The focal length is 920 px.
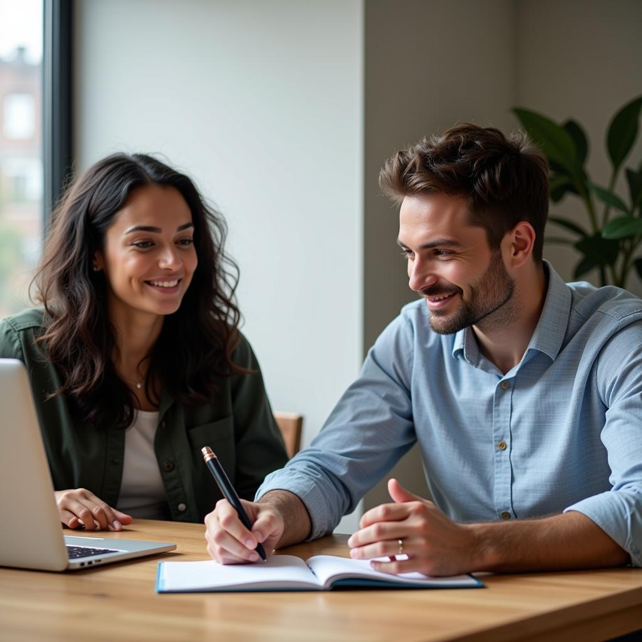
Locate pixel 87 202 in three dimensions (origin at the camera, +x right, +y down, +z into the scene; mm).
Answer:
(-561, -285, 2203)

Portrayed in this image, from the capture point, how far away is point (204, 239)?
7.59 feet

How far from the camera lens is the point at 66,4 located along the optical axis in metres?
3.38

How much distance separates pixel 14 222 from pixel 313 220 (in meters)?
1.02

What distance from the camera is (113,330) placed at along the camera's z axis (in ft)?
7.13

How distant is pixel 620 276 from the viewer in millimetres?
3240

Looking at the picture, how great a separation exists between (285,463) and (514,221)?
824 mm

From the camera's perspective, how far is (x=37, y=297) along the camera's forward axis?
2.25 m

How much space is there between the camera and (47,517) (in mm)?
1259

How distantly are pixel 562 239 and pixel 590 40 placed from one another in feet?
2.75

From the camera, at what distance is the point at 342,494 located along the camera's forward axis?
5.65 ft

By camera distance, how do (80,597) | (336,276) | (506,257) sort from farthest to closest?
(336,276), (506,257), (80,597)

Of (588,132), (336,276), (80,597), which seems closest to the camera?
(80,597)

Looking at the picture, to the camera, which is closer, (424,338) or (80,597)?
(80,597)

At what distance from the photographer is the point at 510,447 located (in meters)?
1.71

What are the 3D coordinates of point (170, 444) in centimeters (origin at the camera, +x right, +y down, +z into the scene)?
(-34, 28, 204)

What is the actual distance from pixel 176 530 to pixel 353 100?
1733 millimetres

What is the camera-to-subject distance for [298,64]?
305cm

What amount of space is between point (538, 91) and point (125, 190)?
82.6 inches

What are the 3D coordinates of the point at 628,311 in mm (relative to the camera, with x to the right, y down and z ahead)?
(559, -18, 1667)

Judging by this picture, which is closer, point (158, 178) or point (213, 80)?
point (158, 178)

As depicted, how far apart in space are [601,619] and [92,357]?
130cm

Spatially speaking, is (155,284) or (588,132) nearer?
(155,284)
